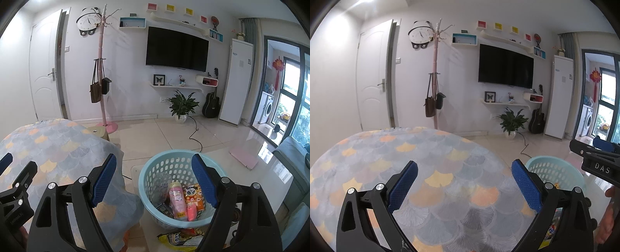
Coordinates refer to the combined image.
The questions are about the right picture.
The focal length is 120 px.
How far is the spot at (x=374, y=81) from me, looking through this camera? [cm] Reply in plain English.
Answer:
The distance between the lens and the spot at (x=374, y=81) is 131cm.
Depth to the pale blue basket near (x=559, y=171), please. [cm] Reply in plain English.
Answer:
The distance from the camera to the pale blue basket near (x=559, y=171) is 35cm.
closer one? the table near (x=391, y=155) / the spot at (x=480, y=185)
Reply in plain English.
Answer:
Depth-wise, of the table near (x=391, y=155) and the spot at (x=480, y=185), the nearer is the spot at (x=480, y=185).
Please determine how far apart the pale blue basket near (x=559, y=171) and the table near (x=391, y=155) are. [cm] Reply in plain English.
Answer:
As the crow flies, the pale blue basket near (x=559, y=171) to the table near (x=391, y=155) is 60cm.
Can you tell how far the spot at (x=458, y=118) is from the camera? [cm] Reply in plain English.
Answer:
From where the picture was taken, the spot at (x=458, y=118) is about 189cm away.
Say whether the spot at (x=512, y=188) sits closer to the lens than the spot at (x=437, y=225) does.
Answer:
no
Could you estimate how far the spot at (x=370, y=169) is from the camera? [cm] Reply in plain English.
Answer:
From where the picture was taken, the spot at (x=370, y=169) is about 20cm away.
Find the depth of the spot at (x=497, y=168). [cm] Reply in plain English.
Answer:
In this image, the depth of the spot at (x=497, y=168) is roughly 26cm.
